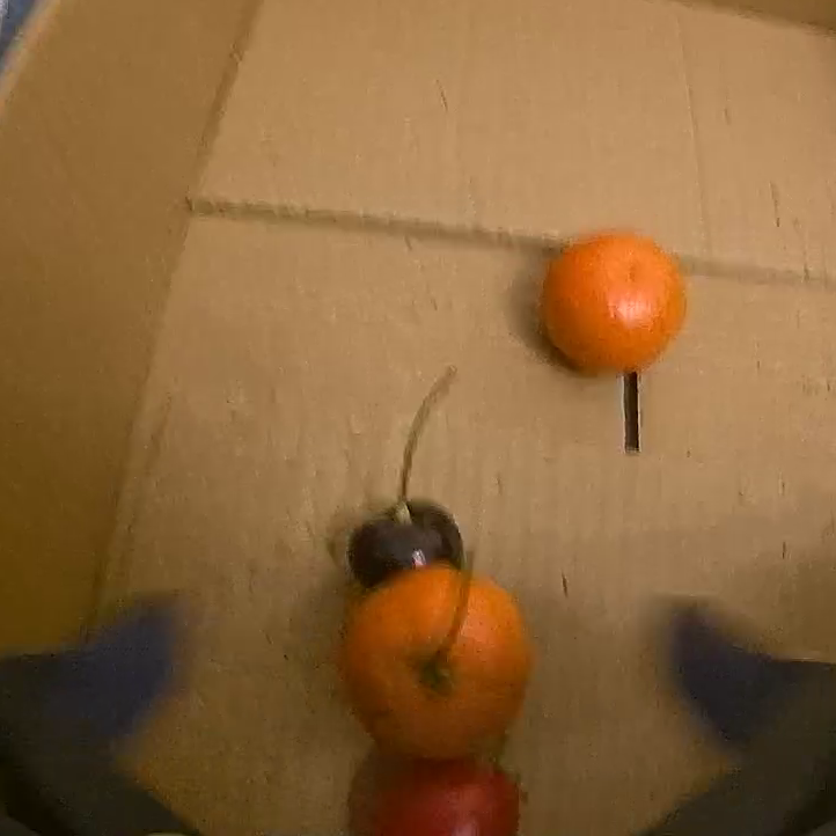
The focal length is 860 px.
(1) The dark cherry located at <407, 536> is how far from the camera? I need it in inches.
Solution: The dark cherry located at <407, 536> is at a depth of 7.4in.
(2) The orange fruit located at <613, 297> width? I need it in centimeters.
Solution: The orange fruit located at <613, 297> is roughly 3.9cm across.
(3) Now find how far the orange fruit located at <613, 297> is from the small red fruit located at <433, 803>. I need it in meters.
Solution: The straight-line distance between the small red fruit located at <433, 803> and the orange fruit located at <613, 297> is 0.128m.
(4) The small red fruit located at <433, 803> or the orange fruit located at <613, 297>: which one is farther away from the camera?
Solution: Comparing the orange fruit located at <613, 297> and the small red fruit located at <433, 803>, the more distant object is the orange fruit.
